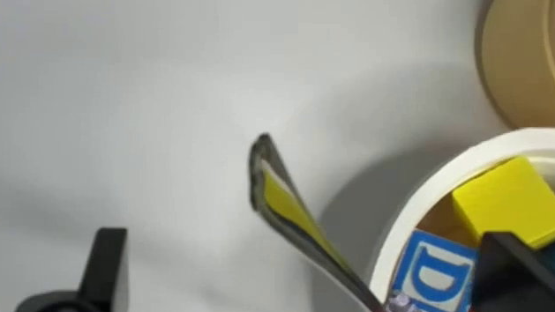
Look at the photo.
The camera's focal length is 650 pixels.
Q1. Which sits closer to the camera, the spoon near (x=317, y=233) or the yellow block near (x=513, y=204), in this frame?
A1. The spoon.

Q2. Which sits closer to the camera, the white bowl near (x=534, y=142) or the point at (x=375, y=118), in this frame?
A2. The white bowl near (x=534, y=142).

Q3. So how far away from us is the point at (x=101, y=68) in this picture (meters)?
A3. 0.27 meters.

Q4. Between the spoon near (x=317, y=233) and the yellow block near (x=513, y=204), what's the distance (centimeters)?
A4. 12 centimeters.

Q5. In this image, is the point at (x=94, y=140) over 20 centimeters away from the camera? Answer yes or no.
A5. Yes.

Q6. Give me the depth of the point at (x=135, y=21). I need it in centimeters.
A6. 28 centimeters.

